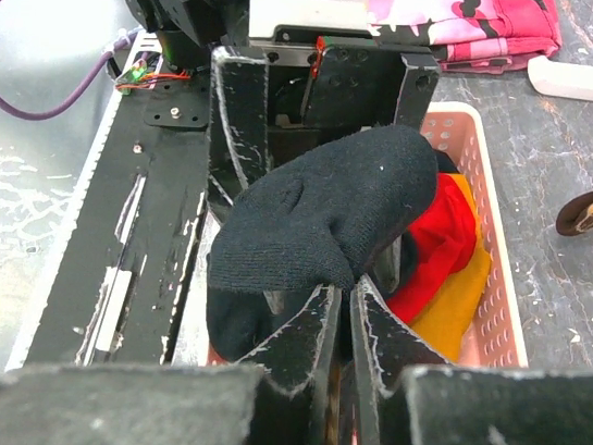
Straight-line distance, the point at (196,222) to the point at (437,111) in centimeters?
I get 24.0 cm.

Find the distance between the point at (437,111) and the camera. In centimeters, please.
The camera is 38.1 cm from the point at (437,111).

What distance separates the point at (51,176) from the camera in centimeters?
It's roughly 49.4 cm from the lens.

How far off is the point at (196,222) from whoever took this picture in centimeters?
45.4 cm or so.

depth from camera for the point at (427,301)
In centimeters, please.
Estimated at 32.5 cm.

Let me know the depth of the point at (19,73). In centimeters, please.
I'd say 56.6 cm.

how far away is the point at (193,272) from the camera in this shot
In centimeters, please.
43.4 cm.

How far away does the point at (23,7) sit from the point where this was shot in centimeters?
I'd say 61.9 cm.

